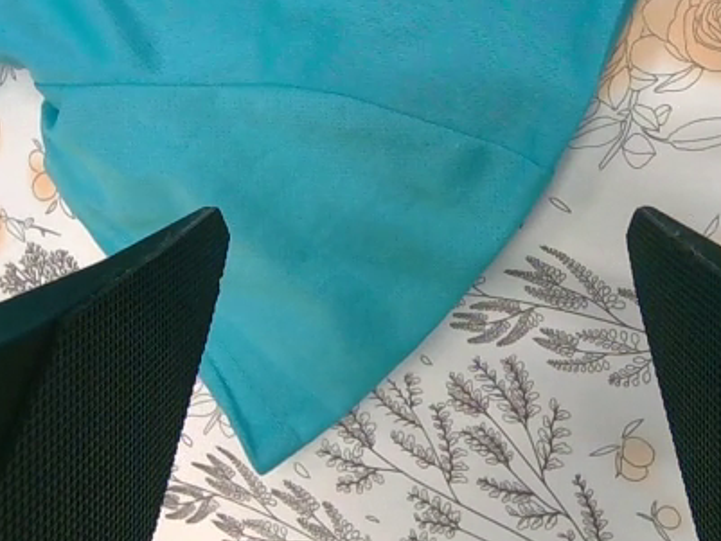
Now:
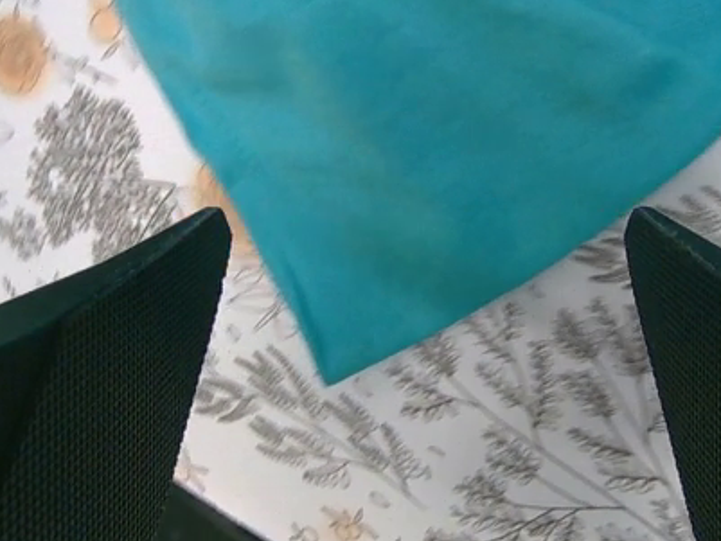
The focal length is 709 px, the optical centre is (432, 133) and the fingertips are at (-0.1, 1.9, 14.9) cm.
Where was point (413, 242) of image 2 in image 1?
[312, 333]
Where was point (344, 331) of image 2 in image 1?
[272, 422]
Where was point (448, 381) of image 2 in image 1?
[370, 453]
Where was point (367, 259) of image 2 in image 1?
[278, 355]
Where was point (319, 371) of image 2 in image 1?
[253, 463]
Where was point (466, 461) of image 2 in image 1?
[399, 524]
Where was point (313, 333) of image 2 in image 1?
[245, 428]
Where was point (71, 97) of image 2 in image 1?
[24, 254]
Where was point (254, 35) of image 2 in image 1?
[150, 180]
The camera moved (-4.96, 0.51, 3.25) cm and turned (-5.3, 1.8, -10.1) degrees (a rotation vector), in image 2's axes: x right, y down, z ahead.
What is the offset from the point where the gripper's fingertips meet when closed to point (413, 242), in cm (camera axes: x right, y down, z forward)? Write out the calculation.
Same point in image 1: (312, 333)
Lens distortion: small
With the camera's turn undone = (312, 333) rotated by (5.3, -1.8, 10.1) degrees = (265, 240)
Parallax in x = 265 − 413 = -148 px
Pixels from centre = 265 − 432 = -167 px
Depth = (focal length × move right − pixels from centre × move ahead) ÷ parallax = (709 × (-4.96) − (-167) × 3.25) ÷ (-148) = (-3516.64 − (-542.75)) ÷ (-148) = -2973.89 ÷ (-148) = 20.1 cm
Right of the camera = (x − centre x) × depth ÷ focal length = (413 − 432) × 20.1 ÷ 709 = -0.5 cm
Down from the camera = (y − centre y) × depth ÷ focal length = (242 − 133) × 20.1 ÷ 709 = 3.1 cm
From the fingertips = (right, down, depth) − fingertips = (-0.5, 3.1, 20.1) − (-0.1, 1.9, 14.9) = (-0.4, 1.2, 5.2) cm
Between the fingers? no
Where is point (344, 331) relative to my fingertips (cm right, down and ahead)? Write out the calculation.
Same point in image 1: (272, 422)
Lens distortion: small
With the camera's turn undone = (272, 422) rotated by (5.3, -1.8, 10.1) degrees = (212, 317)
Parallax in x = 212 − 344 = -132 px
Pixels from centre = 212 − 432 = -220 px
Depth = (focal length × move right − pixels from centre × move ahead) ÷ parallax = (709 × (-4.96) − (-220) × 3.25) ÷ (-132) = (-3516.64 − (-715)) ÷ (-132) = -2801.64 ÷ (-132) = 21.2 cm
Right of the camera = (x − centre x) × depth ÷ focal length = (344 − 432) × 21.2 ÷ 709 = -2.6 cm
Down from the camera = (y − centre y) × depth ÷ focal length = (331 − 133) × 21.2 ÷ 709 = 5.9 cm
From the fingertips = (right, down, depth) − fingertips = (-2.6, 5.9, 21.2) − (-0.1, 1.9, 14.9) = (-2.5, 4.0, 6.3) cm
Between the fingers? no
